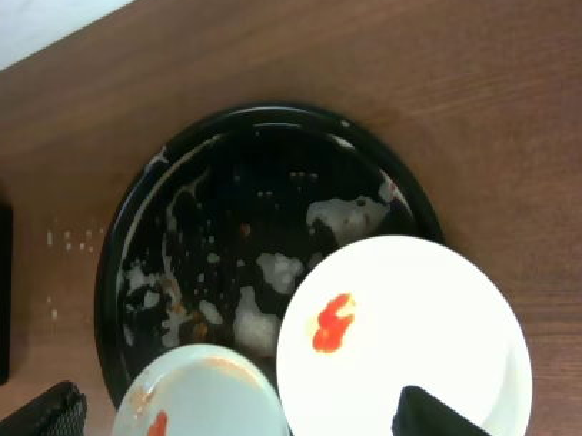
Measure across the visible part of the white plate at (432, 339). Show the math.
Actual size ≈ 18.0 cm
Edges: (284, 402), (514, 316)
Size in pixels = √((514 - 284)² + (402 - 316)²) = 246 px
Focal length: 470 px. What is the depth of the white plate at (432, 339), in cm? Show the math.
Depth = focal length × actual size / size in pixels = 470 × 18.0 / 246 = 34.4 cm
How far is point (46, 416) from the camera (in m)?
0.079
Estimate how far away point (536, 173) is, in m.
0.326
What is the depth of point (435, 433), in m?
0.075
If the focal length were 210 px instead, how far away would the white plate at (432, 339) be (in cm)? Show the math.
Depth = focal length × actual size / size in pixels = 210 × 18.0 / 246 = 15.4 cm
